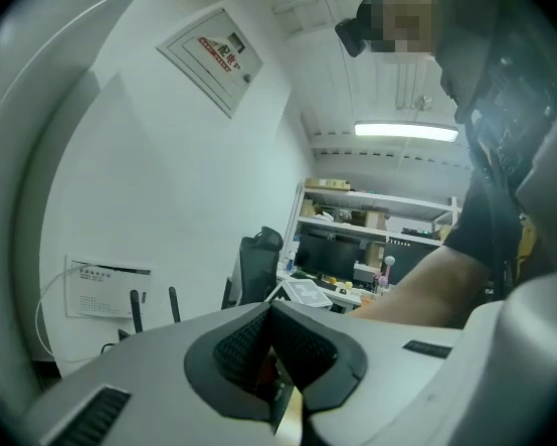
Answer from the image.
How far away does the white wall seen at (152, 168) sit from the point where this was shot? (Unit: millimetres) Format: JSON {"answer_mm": 423}
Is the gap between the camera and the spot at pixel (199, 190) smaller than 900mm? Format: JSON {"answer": true}
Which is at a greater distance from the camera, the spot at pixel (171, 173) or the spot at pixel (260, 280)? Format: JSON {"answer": "spot at pixel (260, 280)"}
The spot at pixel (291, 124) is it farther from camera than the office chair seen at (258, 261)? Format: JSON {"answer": true}
